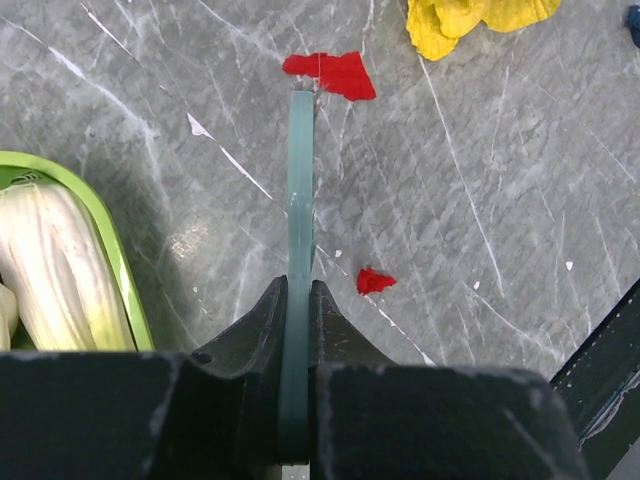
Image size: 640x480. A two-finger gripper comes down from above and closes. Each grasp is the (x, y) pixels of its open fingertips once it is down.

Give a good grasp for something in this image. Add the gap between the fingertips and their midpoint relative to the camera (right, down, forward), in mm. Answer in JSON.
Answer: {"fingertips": [[353, 253], [383, 305]], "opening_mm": 56, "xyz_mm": [45, 33, 355]}

